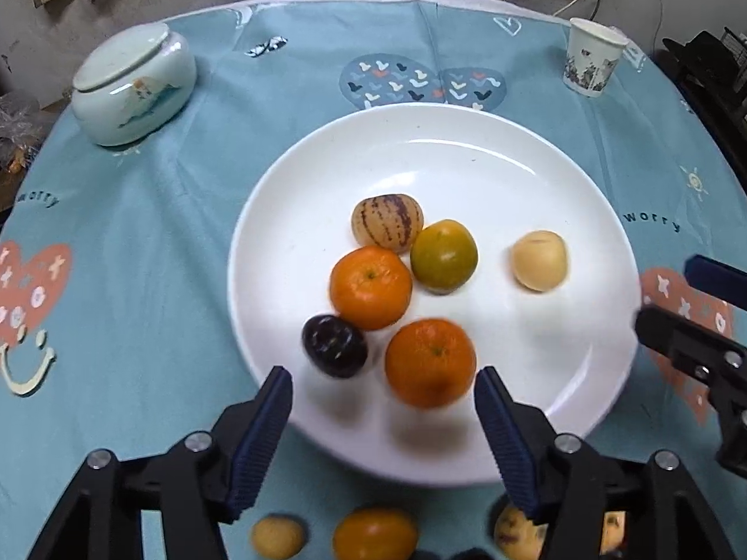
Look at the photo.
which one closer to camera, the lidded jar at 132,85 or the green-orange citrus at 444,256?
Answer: It looks like the green-orange citrus is nearer.
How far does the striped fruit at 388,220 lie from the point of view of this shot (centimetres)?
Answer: It's about 19.5 cm away.
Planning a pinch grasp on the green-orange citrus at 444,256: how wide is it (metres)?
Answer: 0.040 m or so.
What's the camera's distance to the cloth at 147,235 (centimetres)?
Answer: The camera is 22.5 cm from the cloth at 147,235.
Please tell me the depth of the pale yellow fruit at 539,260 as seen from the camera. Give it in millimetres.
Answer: 202 mm from the camera.
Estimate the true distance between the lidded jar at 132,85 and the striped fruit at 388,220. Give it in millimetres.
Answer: approx 256 mm
